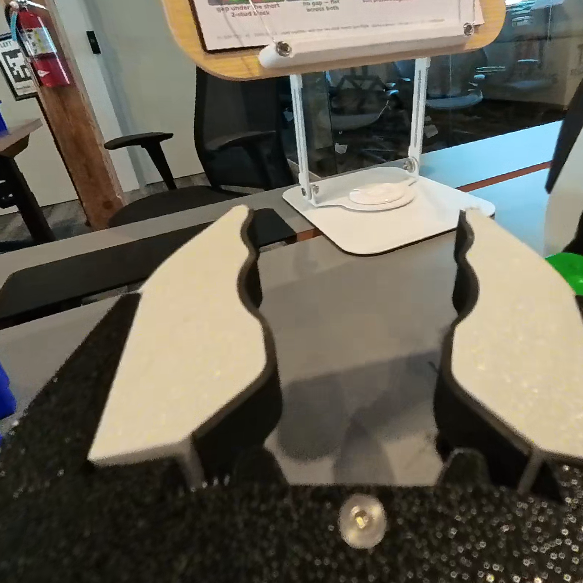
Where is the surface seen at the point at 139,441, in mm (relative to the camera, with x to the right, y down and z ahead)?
(-22, 22, 70)

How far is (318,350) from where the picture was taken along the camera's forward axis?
0.830 ft

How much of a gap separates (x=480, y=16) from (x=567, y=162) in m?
0.31

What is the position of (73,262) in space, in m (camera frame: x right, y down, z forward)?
(-0.203, -0.033, 0.436)

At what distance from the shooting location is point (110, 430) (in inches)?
2.84

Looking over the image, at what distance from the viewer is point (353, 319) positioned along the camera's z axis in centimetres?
27.1

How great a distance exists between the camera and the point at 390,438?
0.19m

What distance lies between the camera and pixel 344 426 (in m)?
0.20

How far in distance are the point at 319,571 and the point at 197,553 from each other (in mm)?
14

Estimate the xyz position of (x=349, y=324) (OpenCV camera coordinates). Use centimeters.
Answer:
(4.1, 2.0, 26.8)

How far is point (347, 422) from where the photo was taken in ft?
0.67

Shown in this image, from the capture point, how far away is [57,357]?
0.989ft

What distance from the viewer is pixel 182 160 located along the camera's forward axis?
145.28 inches

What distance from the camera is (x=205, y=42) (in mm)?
312
